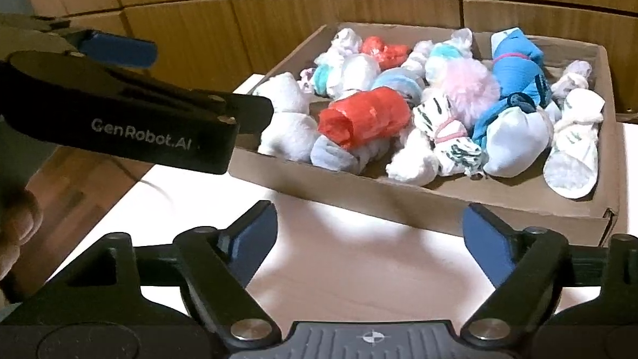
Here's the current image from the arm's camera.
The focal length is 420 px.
A straight line from the red roll @ (363, 117) to the cardboard box @ (339, 190) would be 5.5 centimetres long.
The z-distance from the camera to the cardboard box @ (339, 190) is 29.0 centimetres.
The maximum extent of the red roll @ (363, 117) is roughly 7.1 centimetres.
From the image, the width of the red roll @ (363, 117) is estimated at 3.6 centimetres.
Looking through the camera, the red roll @ (363, 117) is about 29.6 centimetres away.
